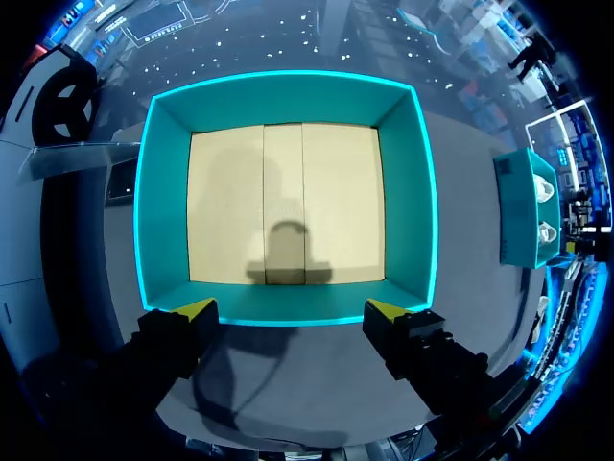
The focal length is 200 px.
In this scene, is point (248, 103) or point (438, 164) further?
point (438, 164)

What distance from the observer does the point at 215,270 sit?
33.2cm

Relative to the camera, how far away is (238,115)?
0.286 meters

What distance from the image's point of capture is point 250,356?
0.337 m

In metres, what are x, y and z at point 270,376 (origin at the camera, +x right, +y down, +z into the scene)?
(-0.063, 0.306, 0.339)

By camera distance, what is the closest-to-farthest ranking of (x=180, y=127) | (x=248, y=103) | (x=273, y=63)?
(x=248, y=103), (x=180, y=127), (x=273, y=63)

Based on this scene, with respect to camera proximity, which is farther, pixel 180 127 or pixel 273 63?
pixel 273 63

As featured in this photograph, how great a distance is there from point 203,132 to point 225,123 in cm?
5.6

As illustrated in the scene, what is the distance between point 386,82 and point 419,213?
183 mm

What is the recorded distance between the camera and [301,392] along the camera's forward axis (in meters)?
0.342

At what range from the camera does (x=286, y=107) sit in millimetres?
274

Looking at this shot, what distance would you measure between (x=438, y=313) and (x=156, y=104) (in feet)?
2.148

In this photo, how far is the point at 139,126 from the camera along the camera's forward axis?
0.318 metres

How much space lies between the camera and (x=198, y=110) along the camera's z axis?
25.0 cm

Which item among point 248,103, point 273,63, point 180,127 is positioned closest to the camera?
point 248,103

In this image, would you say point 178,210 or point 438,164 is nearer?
point 178,210

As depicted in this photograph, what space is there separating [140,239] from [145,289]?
0.213ft

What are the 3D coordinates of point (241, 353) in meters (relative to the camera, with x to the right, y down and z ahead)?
(-0.117, 0.245, 0.337)

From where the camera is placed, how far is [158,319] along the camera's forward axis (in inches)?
2.48

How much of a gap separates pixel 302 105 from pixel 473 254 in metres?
0.489

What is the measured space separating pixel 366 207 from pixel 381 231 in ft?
0.168

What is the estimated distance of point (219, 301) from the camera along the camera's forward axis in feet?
0.805

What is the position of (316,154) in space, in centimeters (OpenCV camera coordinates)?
(2.7, -13.0, 33.2)
